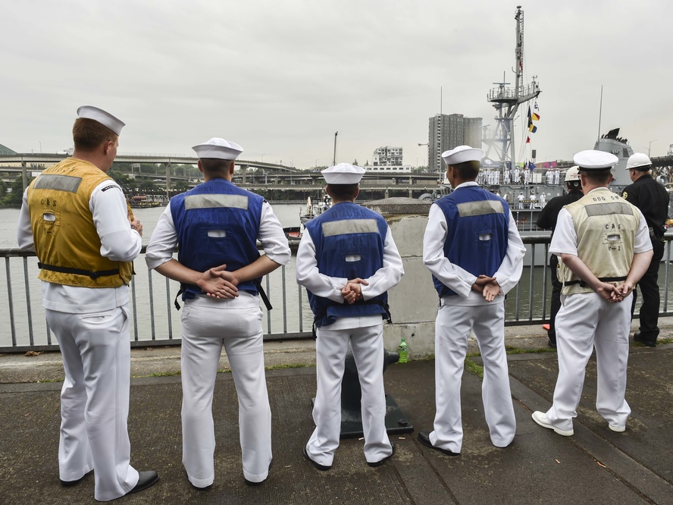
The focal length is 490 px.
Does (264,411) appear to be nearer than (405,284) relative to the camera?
Yes

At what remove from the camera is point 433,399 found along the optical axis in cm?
402

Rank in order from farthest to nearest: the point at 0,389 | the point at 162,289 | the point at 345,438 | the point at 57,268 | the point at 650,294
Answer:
the point at 162,289, the point at 650,294, the point at 0,389, the point at 345,438, the point at 57,268

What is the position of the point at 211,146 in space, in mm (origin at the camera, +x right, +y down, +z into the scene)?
(-691, -585, 2714)

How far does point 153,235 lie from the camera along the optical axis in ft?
9.09

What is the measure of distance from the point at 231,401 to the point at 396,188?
2460 inches

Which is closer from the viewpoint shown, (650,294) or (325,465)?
(325,465)

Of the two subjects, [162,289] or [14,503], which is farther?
[162,289]

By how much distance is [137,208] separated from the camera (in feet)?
162

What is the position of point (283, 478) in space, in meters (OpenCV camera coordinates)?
(-0.31, 1.33, 2.88)

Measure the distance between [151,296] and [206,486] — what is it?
3.00 m

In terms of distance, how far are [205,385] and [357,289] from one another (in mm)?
1020

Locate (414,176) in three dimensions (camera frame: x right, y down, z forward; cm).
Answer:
(1238, -1205, 7840)

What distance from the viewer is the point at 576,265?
3.35 m

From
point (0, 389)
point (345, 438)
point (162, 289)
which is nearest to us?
point (345, 438)

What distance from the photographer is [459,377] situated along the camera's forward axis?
3.28 m

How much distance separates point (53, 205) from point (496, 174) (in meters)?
33.1

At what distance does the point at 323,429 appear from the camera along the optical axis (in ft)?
9.91

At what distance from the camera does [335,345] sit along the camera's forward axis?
9.85 ft

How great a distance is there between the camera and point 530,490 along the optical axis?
9.16 feet

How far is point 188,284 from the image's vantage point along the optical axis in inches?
108

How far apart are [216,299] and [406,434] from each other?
172 cm

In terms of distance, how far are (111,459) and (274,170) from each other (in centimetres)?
7051
